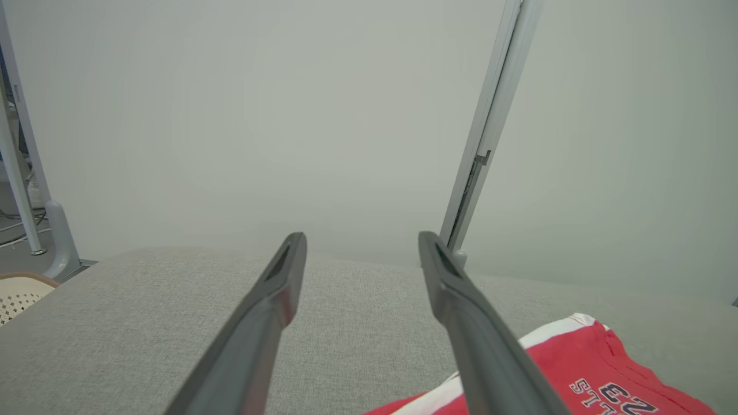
Which would the camera see as farther away: point (246, 30) or point (527, 314)? Point (246, 30).
how about point (662, 48), is it farther than 100cm from the camera Nope.
Of point (116, 34) and point (119, 294), is the latter farther from the camera? Nope.
Compute the depth of point (484, 197) in camera coordinates. Around 70.0cm.
How far does the camera sit from point (256, 228)? Around 72.1cm.
How far would I have to move to get from point (116, 34) to point (246, 30) in a straight line? Around 25.9cm.
So how far is point (662, 48) from point (527, 314)? Around 67.7cm.
